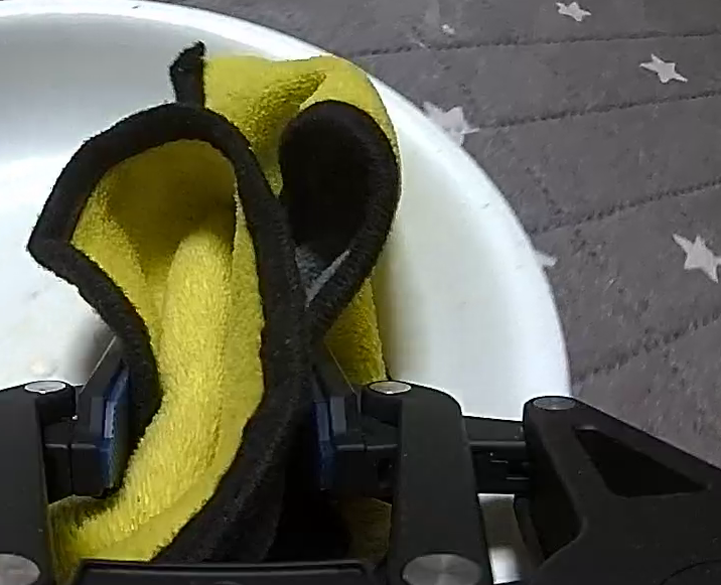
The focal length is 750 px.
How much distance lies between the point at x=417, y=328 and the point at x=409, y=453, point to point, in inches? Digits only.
3.6
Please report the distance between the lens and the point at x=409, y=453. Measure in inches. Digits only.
3.3
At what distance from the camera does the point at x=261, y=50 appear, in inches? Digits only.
8.3
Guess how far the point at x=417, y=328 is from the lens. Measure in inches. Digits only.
6.9
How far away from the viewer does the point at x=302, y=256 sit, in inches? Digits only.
4.7
